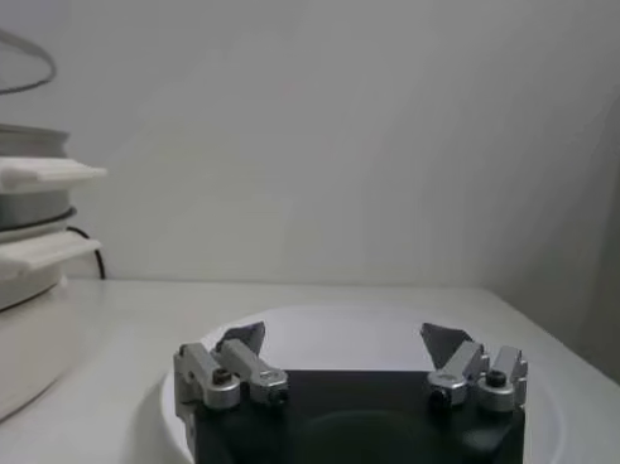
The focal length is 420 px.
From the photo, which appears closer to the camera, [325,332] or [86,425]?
[86,425]

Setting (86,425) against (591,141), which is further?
(591,141)

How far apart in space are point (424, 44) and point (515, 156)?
23.2 centimetres

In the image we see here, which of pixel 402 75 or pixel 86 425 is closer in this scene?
pixel 86 425

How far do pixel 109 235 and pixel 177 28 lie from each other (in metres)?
0.33

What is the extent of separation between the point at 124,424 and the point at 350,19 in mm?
581

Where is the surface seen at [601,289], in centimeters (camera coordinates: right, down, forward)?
(52.2, 10.2, 72.2)

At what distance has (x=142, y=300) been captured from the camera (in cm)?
58.6

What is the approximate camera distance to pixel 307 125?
2.110ft

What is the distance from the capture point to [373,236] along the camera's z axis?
681 millimetres

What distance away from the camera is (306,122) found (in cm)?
64.2

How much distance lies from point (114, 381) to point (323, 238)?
381 mm

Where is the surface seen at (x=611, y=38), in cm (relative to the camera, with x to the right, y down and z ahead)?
(47.5, -30.5, 63.9)

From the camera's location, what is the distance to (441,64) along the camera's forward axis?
0.63 m

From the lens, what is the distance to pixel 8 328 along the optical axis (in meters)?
0.31

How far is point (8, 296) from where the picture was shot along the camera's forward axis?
31.4cm

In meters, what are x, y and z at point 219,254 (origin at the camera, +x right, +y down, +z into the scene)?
(-0.145, 0.035, 0.675)

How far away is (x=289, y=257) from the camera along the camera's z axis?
0.68 meters

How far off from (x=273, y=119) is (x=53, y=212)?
1.193 ft

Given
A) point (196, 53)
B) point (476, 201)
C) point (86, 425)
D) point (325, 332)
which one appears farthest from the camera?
point (476, 201)

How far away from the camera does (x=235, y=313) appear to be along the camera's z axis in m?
0.55

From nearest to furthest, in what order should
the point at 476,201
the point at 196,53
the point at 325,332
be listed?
the point at 325,332 < the point at 196,53 < the point at 476,201

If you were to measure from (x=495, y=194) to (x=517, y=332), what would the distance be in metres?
0.24
